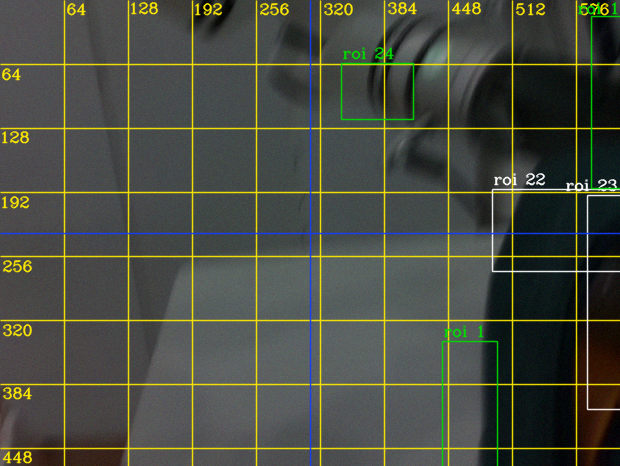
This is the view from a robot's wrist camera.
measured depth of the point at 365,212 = 152 cm
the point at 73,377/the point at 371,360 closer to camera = the point at 371,360
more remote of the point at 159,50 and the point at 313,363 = the point at 159,50
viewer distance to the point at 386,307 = 56 cm
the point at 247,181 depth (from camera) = 151 cm
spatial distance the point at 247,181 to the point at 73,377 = 66 cm
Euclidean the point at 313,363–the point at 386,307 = 11 cm
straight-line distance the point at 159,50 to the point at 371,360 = 111 cm
